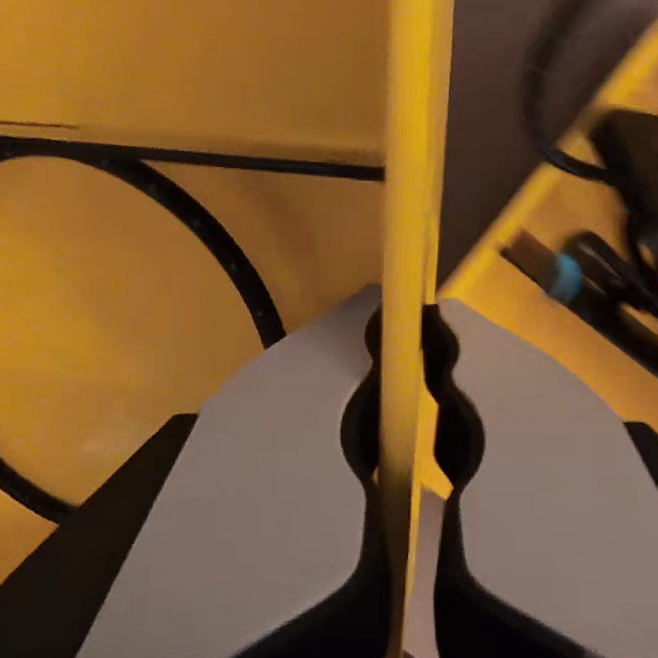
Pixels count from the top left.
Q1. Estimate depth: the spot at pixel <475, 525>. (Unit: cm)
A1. 7.7

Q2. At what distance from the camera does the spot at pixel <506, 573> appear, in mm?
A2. 71

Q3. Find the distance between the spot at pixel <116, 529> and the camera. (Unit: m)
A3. 0.083

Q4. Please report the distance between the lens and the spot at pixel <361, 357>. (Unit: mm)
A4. 109

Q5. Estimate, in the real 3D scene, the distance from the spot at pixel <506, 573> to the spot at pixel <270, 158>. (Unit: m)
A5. 0.142

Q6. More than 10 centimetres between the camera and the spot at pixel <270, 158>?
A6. Yes

